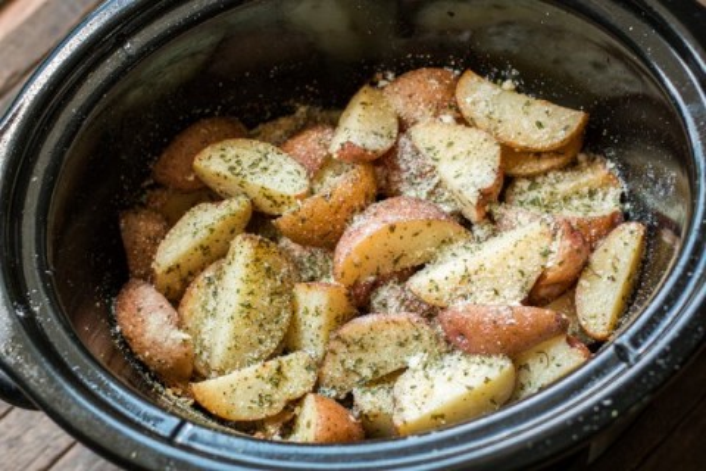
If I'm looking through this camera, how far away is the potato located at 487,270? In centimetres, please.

65.9cm, roughly.

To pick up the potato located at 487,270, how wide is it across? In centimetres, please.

About 2.7cm across.

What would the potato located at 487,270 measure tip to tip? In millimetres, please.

Around 60mm long.

